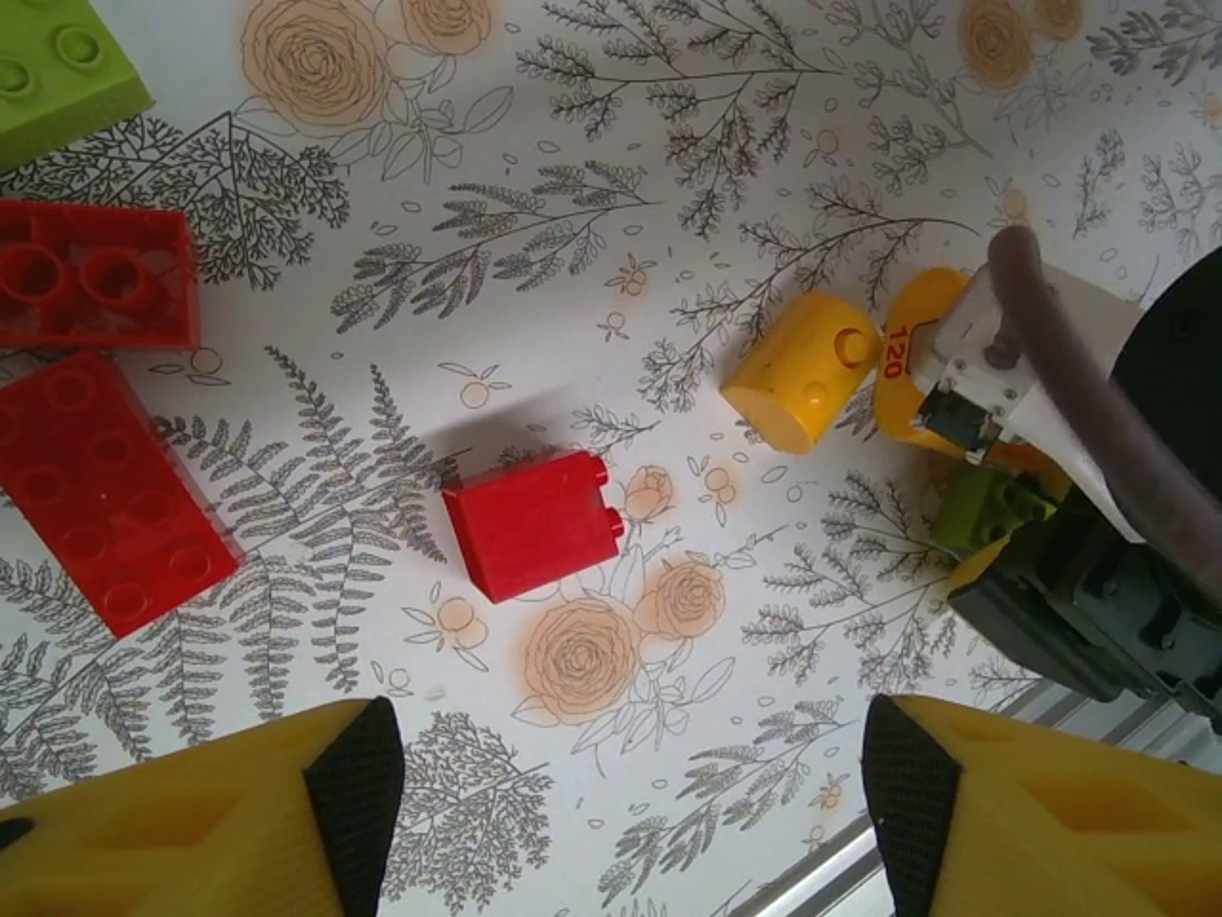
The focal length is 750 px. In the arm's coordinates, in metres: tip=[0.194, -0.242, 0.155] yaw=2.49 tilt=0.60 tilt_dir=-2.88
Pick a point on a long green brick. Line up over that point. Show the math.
Long green brick: pixel (69, 85)
Where the gripper would land: (450, 580)
Error right in the picture ≈ -0.090 m
Error up in the picture ≈ 0.123 m
Picture right, in the arm's axes = (cos(yaw), sin(yaw)) = (cos(2.49), sin(2.49)) = (-0.795, 0.606)
Picture up, in the arm's axes = (-sin(yaw), cos(yaw)) = (-0.606, -0.795)
Move = error right × picture right + error up × picture up = -0.090 × (-0.795, 0.606) + 0.123 × (-0.606, -0.795) = (-0.003, -0.152) m
Goal = tip + move = (0.194, -0.242) + (-0.003, -0.152) = (0.191, -0.394) m
Length of the move = √((-0.003)² + (-0.152)²) = 0.152 m
Lined up before moving (within 0.02 m)? 0.152 ≥ 0.02, so no
